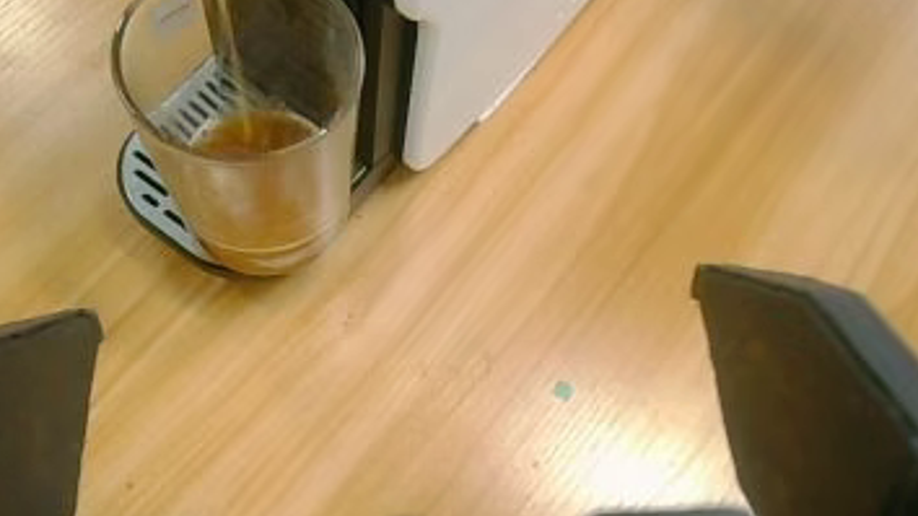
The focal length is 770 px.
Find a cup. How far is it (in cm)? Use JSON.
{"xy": [278, 86], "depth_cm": 28.3}
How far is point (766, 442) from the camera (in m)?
0.098
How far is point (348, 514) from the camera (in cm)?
29.2
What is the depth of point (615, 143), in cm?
35.2
